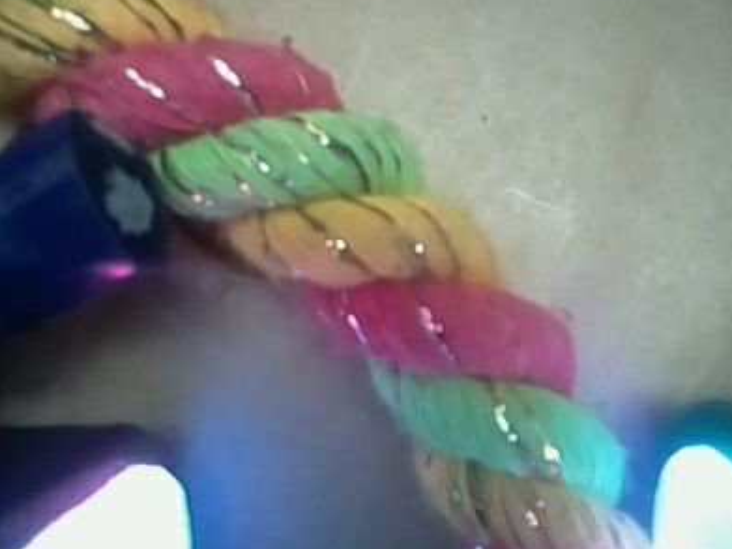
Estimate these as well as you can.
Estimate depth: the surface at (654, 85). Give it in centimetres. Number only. 7.8
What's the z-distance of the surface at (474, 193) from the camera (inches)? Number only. 3.1
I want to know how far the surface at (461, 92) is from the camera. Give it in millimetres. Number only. 78
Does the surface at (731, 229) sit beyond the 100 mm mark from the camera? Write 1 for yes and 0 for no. 0
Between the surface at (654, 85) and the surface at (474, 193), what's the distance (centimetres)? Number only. 2.8
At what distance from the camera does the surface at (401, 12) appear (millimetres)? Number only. 78
